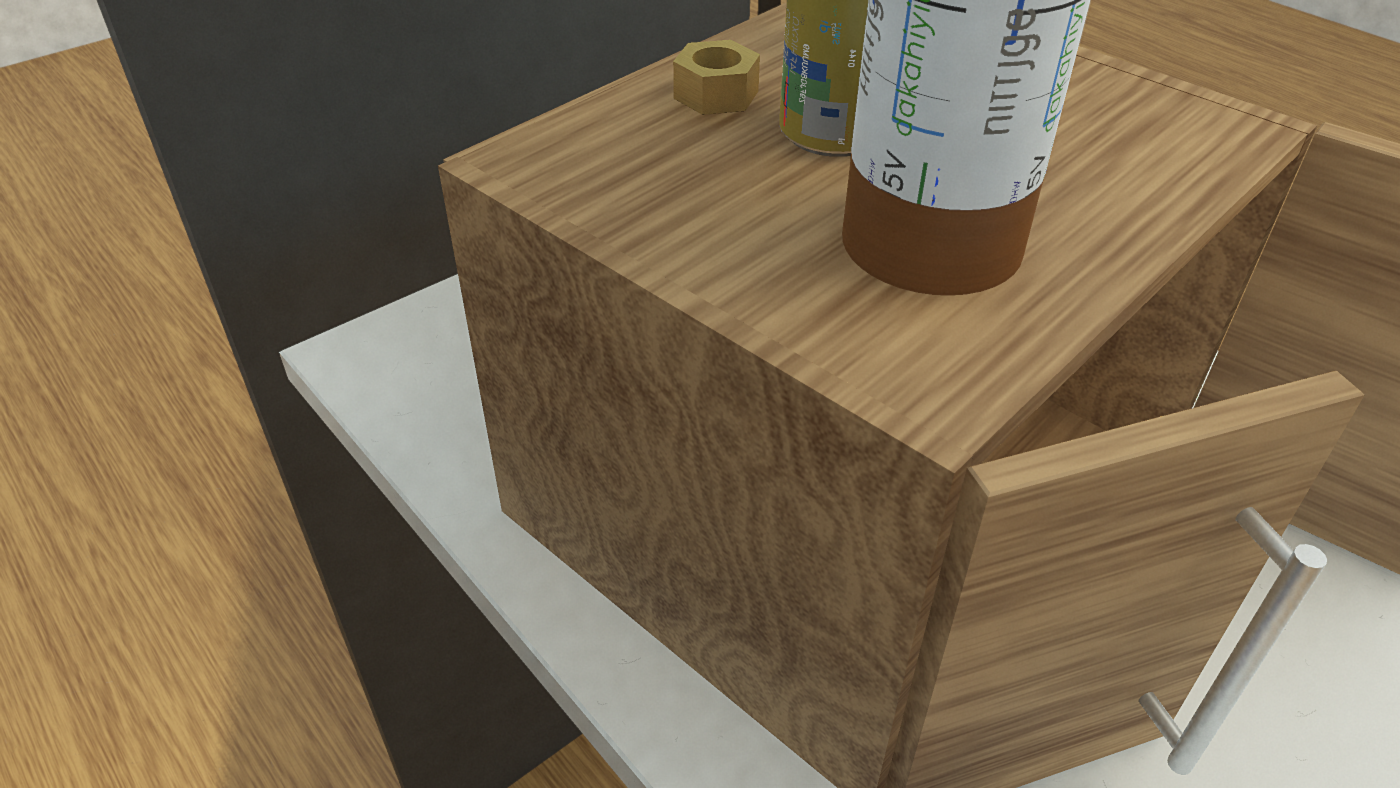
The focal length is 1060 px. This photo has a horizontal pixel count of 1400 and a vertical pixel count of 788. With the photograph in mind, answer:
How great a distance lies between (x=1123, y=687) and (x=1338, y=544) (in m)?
0.246

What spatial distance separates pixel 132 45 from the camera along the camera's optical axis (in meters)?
0.680

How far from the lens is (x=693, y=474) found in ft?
1.538

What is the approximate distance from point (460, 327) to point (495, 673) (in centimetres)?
68.9

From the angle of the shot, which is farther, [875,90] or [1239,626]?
[1239,626]

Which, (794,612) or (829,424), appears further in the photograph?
(794,612)

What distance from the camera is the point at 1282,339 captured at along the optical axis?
1.927ft

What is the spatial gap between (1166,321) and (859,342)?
12.23 inches

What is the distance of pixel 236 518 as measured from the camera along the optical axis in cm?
188.3

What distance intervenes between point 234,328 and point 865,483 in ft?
2.057

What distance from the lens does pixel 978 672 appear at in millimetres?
425

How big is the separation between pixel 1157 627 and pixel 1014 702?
0.069 m

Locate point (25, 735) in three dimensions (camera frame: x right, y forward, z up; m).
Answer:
(-1.002, 1.573, -0.507)

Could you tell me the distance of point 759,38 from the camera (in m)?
0.594

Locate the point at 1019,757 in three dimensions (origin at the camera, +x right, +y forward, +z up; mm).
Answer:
(150, 498, -171)

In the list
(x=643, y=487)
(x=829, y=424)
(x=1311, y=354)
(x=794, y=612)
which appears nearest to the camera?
(x=829, y=424)

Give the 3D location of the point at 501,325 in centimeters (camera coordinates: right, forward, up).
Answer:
(-9.9, 52.7, 3.4)

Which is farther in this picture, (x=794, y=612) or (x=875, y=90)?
(x=794, y=612)

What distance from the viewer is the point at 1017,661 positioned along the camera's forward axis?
430 mm

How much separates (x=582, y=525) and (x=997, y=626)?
0.824 feet

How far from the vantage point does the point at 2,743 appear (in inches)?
61.54

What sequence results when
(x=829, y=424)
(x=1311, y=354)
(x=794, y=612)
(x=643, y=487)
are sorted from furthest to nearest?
1. (x=1311, y=354)
2. (x=643, y=487)
3. (x=794, y=612)
4. (x=829, y=424)

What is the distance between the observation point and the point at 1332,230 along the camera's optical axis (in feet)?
1.770
